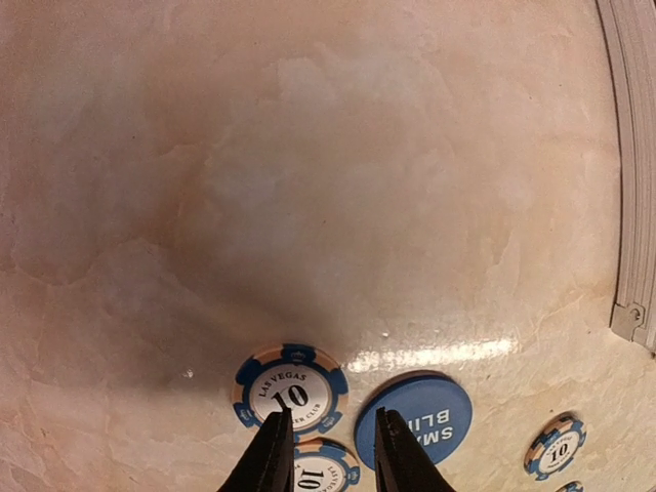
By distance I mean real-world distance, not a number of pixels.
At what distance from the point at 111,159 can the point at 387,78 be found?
0.296ft

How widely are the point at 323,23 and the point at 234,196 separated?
61 mm

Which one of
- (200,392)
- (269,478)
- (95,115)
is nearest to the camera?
(269,478)

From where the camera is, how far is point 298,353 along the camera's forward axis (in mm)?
114

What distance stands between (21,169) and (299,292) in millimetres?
107

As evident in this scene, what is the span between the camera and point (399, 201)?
11.2 centimetres

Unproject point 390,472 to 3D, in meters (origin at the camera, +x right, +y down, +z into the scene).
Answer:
(0.014, 0.051, 0.070)

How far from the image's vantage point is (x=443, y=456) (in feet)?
0.43

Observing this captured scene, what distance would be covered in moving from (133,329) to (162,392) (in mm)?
25

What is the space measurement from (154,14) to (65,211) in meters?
0.07

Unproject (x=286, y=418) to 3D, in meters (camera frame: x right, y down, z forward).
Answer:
(-0.011, 0.045, 0.087)

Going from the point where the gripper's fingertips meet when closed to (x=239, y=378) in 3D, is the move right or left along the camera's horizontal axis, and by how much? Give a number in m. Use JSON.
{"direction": "left", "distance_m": 0.031}

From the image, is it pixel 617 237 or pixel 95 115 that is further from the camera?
pixel 617 237

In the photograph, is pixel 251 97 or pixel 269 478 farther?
pixel 251 97

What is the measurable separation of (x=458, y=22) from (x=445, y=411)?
144 mm

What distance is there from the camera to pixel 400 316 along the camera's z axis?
119 millimetres

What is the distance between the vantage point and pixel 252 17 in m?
0.10

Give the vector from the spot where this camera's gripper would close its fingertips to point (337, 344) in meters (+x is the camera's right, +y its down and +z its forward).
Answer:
(0.002, -0.018, 0.023)

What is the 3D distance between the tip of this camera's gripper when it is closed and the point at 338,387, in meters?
0.02

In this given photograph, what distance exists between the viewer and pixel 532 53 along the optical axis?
0.361 ft

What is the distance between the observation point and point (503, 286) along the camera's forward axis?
0.405 feet

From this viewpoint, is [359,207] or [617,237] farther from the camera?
[617,237]

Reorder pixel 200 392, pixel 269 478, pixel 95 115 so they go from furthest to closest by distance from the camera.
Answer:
pixel 200 392
pixel 95 115
pixel 269 478

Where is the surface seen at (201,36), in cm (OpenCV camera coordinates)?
(-3.9, -6.5, 9.4)

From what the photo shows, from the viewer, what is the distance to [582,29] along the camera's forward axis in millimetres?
111

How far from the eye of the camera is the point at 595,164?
0.400ft

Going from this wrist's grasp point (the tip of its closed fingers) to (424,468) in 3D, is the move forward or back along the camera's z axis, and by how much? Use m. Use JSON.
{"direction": "back", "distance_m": 0.032}
